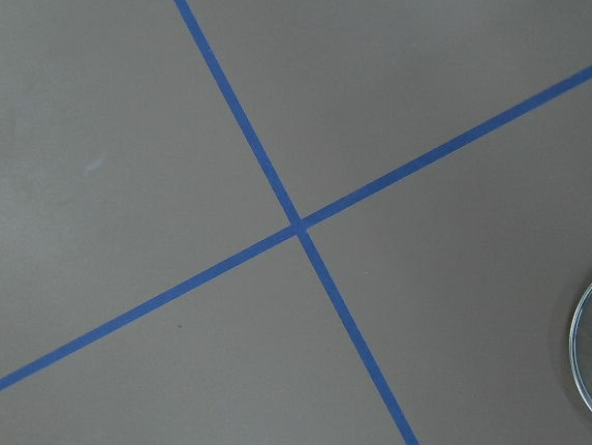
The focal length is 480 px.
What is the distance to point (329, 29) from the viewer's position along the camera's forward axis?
44.3 cm

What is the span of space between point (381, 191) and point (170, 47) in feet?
0.79

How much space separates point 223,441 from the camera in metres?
0.43

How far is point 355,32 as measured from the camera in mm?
441

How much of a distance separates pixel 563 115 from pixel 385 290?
217mm

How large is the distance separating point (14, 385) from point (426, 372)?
1.263 feet

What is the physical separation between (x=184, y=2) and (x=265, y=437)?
41.0cm

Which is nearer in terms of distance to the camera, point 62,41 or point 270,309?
point 270,309

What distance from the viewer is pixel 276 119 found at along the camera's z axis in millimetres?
443

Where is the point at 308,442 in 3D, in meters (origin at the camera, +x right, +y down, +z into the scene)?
(0.011, 0.196, 0.426)

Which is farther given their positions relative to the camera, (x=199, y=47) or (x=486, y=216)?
(x=199, y=47)

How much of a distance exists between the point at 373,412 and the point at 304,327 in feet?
0.31

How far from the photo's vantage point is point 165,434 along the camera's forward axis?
438mm

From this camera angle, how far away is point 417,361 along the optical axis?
422 mm

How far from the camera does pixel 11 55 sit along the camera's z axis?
1.537ft

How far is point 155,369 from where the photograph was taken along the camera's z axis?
1.448 ft

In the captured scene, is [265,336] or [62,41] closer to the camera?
[265,336]

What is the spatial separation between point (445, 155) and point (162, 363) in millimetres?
319

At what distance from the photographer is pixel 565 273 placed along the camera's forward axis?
41.5 cm

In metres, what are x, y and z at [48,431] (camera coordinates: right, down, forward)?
(-0.235, 0.197, 0.447)

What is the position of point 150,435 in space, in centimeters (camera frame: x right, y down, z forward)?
(-13.5, 19.6, 43.9)
